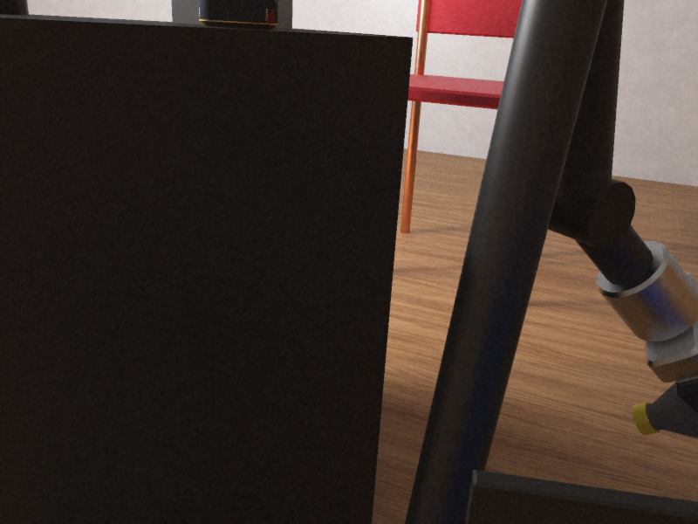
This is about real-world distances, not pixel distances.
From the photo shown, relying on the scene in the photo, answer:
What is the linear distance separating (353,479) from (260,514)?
0.112 m

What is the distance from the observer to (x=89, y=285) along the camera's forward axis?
1.514 ft

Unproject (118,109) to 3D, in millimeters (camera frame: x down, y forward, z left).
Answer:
(-105, 433, 159)

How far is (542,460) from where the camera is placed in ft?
3.008

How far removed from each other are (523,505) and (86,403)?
389 mm

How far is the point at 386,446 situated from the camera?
3.043 feet

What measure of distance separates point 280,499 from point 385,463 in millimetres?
283

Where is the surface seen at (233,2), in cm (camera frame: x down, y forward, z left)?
(-20.7, 50.2, 9.2)

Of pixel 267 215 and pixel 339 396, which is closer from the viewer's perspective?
pixel 267 215

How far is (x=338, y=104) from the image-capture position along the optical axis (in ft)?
1.727

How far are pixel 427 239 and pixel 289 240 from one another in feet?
4.396

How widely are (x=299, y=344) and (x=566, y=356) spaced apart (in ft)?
2.604

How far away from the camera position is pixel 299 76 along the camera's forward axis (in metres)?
0.499

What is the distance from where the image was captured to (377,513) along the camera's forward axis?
79.8 centimetres

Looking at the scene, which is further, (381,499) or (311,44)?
(381,499)

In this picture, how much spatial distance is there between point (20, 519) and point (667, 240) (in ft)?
6.448

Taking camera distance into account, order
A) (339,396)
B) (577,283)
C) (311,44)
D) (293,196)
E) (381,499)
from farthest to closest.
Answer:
(577,283), (381,499), (339,396), (293,196), (311,44)

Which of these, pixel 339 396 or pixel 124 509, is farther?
pixel 339 396

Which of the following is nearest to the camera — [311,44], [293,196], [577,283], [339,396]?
[311,44]

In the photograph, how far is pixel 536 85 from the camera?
30.6cm

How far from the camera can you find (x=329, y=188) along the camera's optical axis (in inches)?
21.62

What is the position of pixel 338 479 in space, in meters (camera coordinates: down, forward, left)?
(0.233, 0.677, 0.012)

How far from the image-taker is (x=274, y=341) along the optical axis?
0.571 metres
